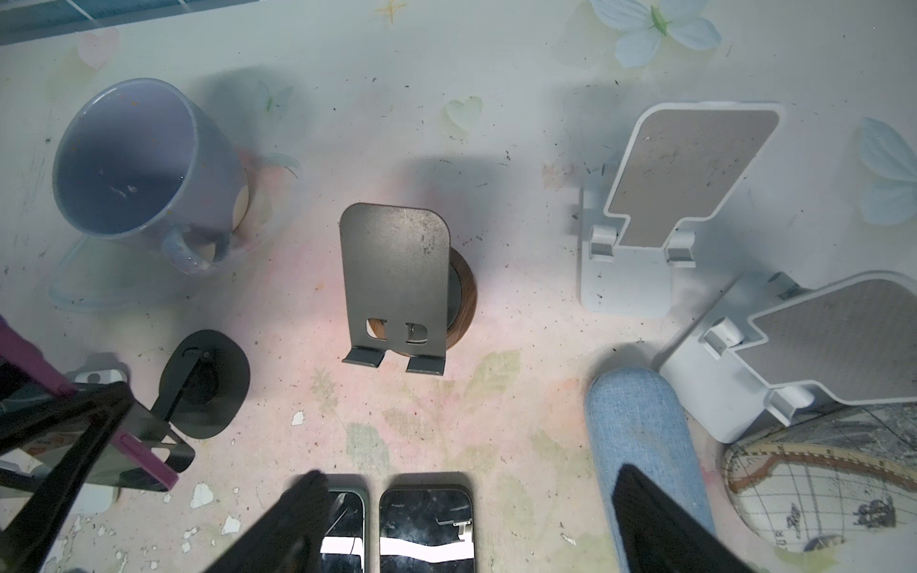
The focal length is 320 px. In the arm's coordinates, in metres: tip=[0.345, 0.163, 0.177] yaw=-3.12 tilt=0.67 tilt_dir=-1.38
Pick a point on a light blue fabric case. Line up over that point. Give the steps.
Light blue fabric case: at (640, 436)
Going straight down, the gripper lands at: (491, 411)
Error right in the image ≈ 0.098 m
Error up in the image ≈ -0.010 m
Image right, in the arm's axes = (cos(yaw), sin(yaw)) = (cos(-3.12), sin(-3.12)) = (-1.000, -0.022)
Image up, in the arm's axes = (-sin(yaw), cos(yaw)) = (0.022, -1.000)
Move = error right · image right + error up · image up = 0.098 · (-1.000, -0.022) + (-0.010) · (0.022, -1.000) = (-0.098, 0.008) m
Target = tip + move = (0.345, 0.163) + (-0.098, 0.008) = (0.247, 0.171) m
Length of the move = √((-0.098)² + 0.008²) = 0.098 m
Lined up before moving (within 0.02 m)? 0.098 ≥ 0.02, so no
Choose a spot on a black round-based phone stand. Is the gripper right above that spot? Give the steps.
Black round-based phone stand: at (208, 382)
Going straight down, the gripper lands at: (491, 411)
Error right in the image ≈ -0.243 m
Error up in the image ≈ 0.021 m
Image right, in the arm's axes = (cos(yaw), sin(yaw)) = (cos(-3.12), sin(-3.12)) = (-1.000, -0.022)
Image up, in the arm's axes = (-sin(yaw), cos(yaw)) = (0.022, -1.000)
Move = error right · image right + error up · image up = -0.243 · (-1.000, -0.022) + 0.021 · (0.022, -1.000) = (0.243, -0.016) m
Target = tip + move = (0.345, 0.163) + (0.243, -0.016) = (0.588, 0.147) m
Length of the move = √(0.243² + (-0.016)²) = 0.244 m
Lined up (within 0.02 m)? 0.244 ≥ 0.02, so no
